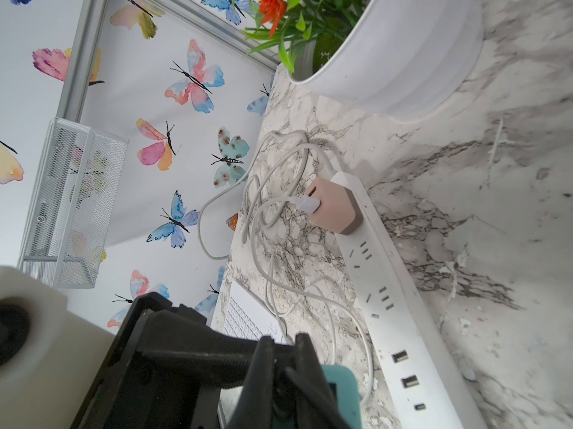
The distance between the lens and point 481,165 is 18 centimetres.
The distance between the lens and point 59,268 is 39 centimetres.
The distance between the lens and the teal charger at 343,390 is 8 centimetres.
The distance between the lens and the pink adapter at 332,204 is 21 centimetres.
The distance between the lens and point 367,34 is 14 centimetres.
